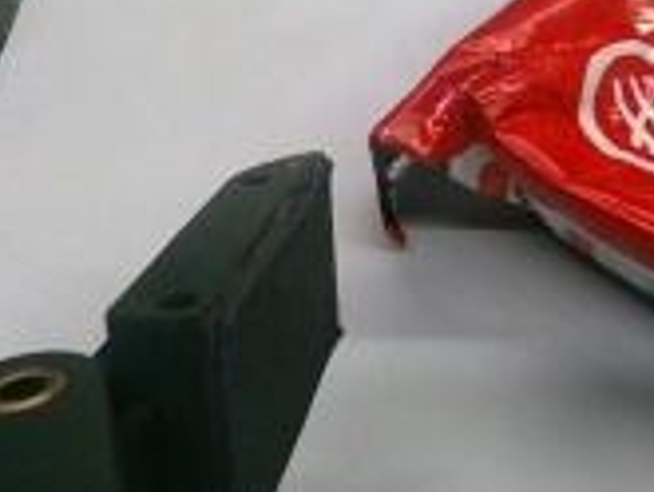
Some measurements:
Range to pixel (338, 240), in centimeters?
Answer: Pixel (338, 240) sits about 15 cm away.
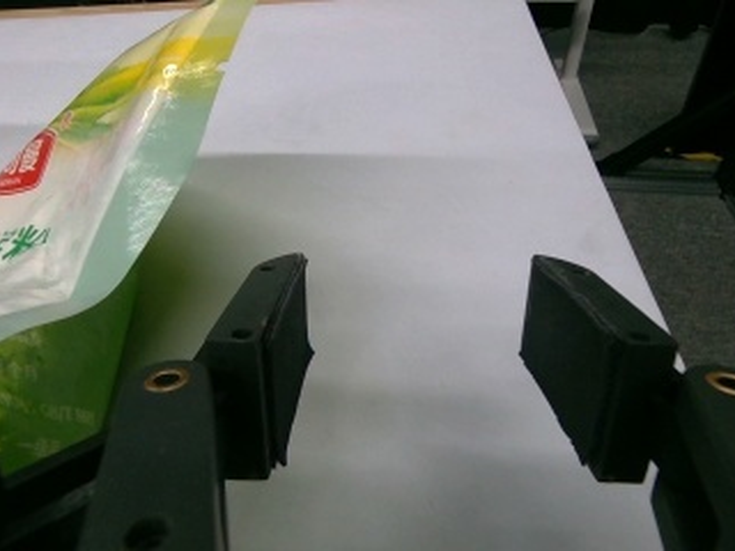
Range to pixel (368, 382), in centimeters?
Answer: Pixel (368, 382) sits about 14 cm away.
